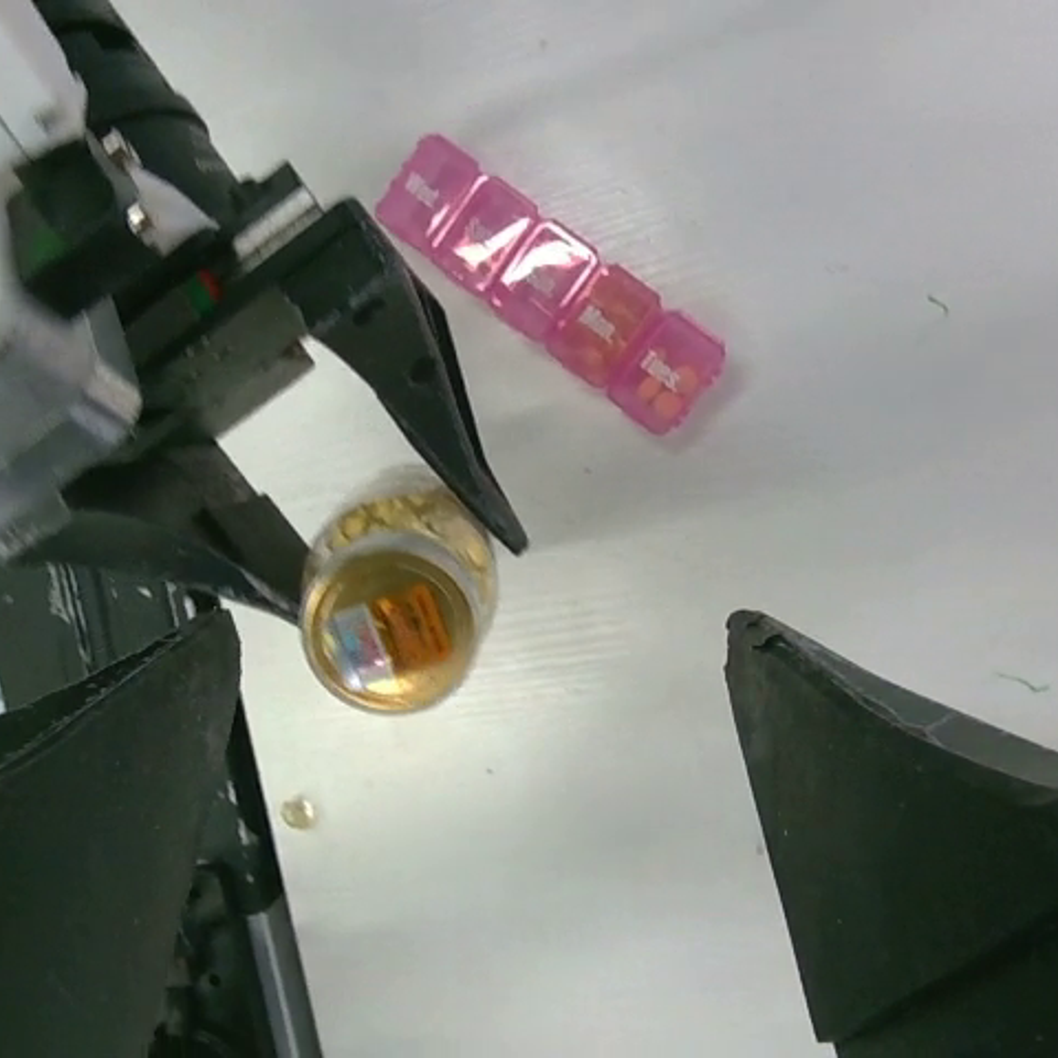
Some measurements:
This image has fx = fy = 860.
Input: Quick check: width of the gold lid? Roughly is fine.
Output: 38 millimeters
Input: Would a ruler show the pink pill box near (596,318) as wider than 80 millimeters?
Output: no
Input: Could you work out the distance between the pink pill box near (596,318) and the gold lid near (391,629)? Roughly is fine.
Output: 168 millimeters
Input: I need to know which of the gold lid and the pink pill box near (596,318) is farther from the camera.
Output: the pink pill box
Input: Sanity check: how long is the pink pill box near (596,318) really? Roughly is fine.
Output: 142 millimeters
